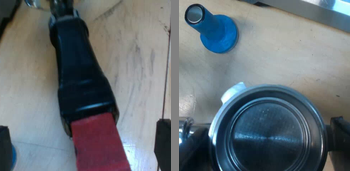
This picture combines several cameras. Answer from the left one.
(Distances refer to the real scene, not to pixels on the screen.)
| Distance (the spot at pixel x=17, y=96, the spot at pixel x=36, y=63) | 0.056 m. |
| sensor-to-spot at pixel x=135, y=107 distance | 0.275 m. |
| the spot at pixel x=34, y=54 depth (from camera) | 0.322 m. |
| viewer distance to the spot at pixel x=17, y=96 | 0.292 m. |
